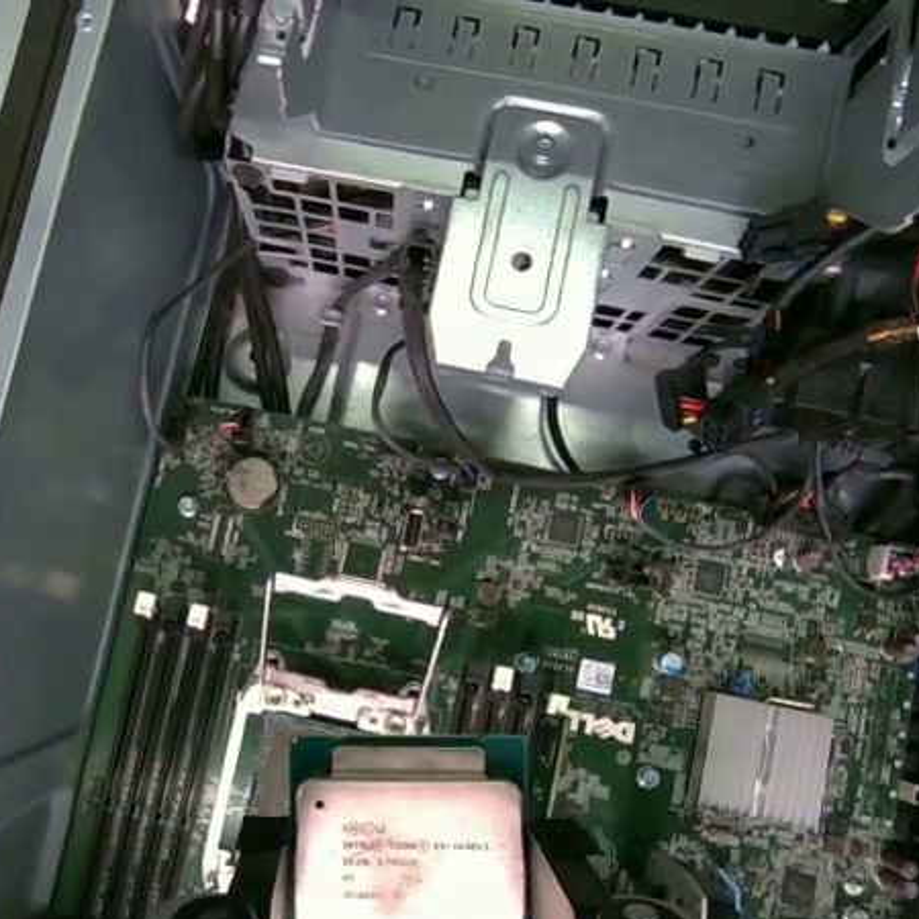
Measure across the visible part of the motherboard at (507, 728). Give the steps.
True span ≈ 30.2 cm
Opposite edges: (114, 655), (897, 802)
Apparent span = sqrt((897 - 114)^2 + (802 - 655)^2) = 797 px
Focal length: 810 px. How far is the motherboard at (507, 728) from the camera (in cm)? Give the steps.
Depth = focal length * true span / apparent span = 810 * 30.2 / 797 = 30.7 cm
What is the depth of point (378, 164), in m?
0.251
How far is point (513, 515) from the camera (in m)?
0.317
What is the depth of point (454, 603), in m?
0.314
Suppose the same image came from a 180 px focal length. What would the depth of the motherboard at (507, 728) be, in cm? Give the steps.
Depth = focal length * true span / apparent span = 180 * 30.2 / 797 = 6.8 cm
